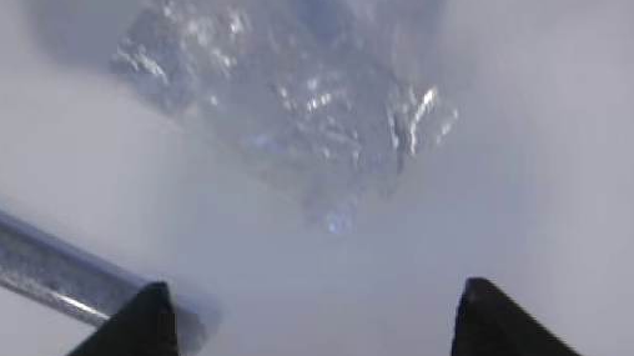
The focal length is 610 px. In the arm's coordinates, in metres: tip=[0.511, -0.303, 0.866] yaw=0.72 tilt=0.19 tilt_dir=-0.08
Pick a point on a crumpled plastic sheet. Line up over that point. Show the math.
Crumpled plastic sheet: at (292, 100)
Where the gripper would land: (276, 129)
Error right in the image ≈ 0.005 m
Error up in the image ≈ 0.009 m
Image right, in the arm's axes = (cos(yaw), sin(yaw)) = (cos(0.72), sin(0.72)) = (0.752, 0.659)
Image up, in the arm's axes = (-sin(yaw), cos(yaw)) = (-0.659, 0.752)
Move = error right × image right + error up × image up = 0.005 × (0.752, 0.659) + 0.009 × (-0.659, 0.752) = (-0.002, 0.010) m
New position = tip + move = (0.511, -0.303) + (-0.002, 0.010) = (0.509, -0.293) m
Length of the move = √((-0.002)² + 0.010²) = 0.010 m
Lined up already (within 0.02 m)? 0.010 < 0.02, so yes
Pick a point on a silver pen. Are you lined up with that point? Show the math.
Silver pen: at (36, 256)
Where the gripper would land: (276, 129)
Error right in the image ≈ -0.071 m
Error up in the image ≈ -0.032 m
Image right, in the arm's axes = (cos(yaw), sin(yaw)) = (cos(0.72), sin(0.72)) = (0.752, 0.659)
Image up, in the arm's axes = (-sin(yaw), cos(yaw)) = (-0.659, 0.752)
Move = error right × image right + error up × image up = -0.071 × (0.752, 0.659) + (-0.032) × (-0.659, 0.752) = (-0.032, -0.071) m
New position = tip + move = (0.511, -0.303) + (-0.032, -0.071) = (0.479, -0.374) m
Length of the move = √((-0.032)² + (-0.071)²) = 0.078 m
Lined up (within 0.02 m)? 0.078 ≥ 0.02, so no
